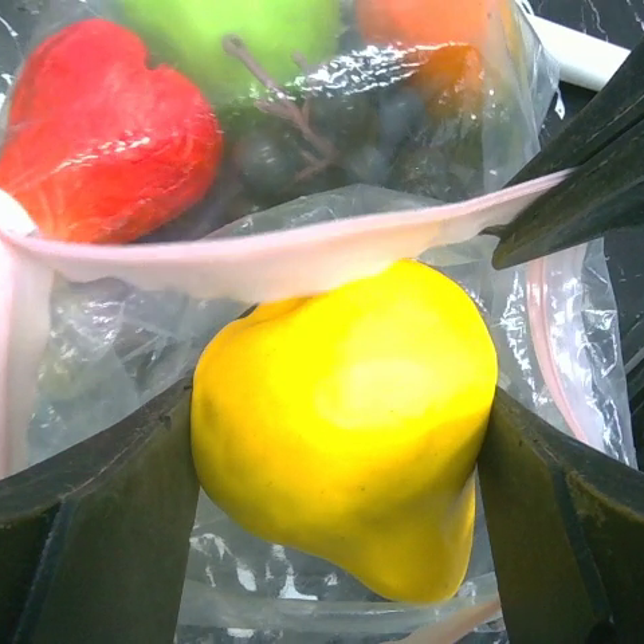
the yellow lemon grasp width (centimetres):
6.0
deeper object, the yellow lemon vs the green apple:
green apple
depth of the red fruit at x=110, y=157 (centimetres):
15.9
